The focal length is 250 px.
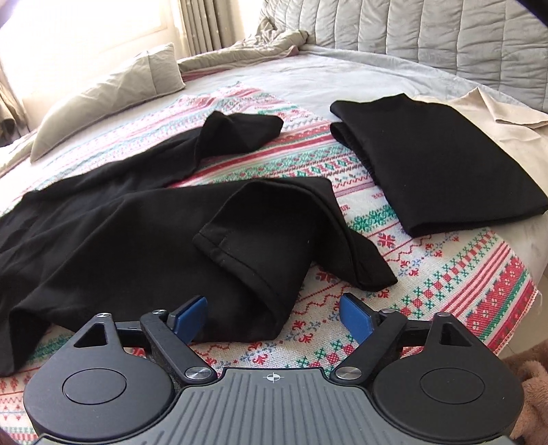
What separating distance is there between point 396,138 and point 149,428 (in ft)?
1.069

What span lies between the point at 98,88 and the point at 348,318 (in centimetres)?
100.6

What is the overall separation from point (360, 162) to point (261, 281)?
200mm

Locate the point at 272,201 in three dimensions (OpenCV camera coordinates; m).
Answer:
(-0.002, -0.025, 0.178)

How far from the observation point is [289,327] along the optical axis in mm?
148

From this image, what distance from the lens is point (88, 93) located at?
61.8cm

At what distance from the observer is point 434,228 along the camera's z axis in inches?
7.13

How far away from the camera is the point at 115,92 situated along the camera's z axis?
0.631 meters

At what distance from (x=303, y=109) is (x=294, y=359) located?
1.343ft

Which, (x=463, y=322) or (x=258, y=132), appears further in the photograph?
(x=258, y=132)

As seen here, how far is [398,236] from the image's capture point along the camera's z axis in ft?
0.620

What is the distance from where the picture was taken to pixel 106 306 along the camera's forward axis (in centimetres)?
15.9

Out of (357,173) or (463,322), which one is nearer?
(463,322)

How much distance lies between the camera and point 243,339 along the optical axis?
0.143 m

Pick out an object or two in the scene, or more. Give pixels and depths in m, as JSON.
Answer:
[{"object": "red-and-green cross-stitch patterned blanket", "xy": [445, 284], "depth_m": 0.149}, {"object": "turned-back hemmed leg cuff", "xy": [240, 246], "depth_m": 0.174}, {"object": "grey pillow", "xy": [113, 92], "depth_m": 0.630}, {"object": "folded black garment", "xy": [442, 164], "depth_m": 0.227}]

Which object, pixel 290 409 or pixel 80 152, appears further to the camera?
pixel 80 152

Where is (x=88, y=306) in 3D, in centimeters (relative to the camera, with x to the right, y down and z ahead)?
(-14.7, 5.5, 15.6)

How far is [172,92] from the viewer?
69.8cm
